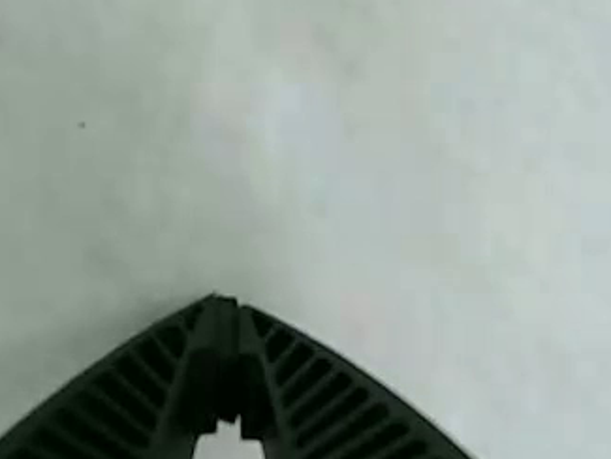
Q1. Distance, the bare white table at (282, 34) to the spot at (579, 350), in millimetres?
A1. 62 mm

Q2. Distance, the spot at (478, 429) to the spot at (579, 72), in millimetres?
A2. 54 mm

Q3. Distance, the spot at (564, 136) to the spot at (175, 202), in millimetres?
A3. 55 mm

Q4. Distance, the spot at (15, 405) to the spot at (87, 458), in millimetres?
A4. 42 mm

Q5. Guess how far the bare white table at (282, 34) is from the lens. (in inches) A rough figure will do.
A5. 5 in

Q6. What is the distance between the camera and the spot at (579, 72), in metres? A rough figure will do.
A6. 0.11 m

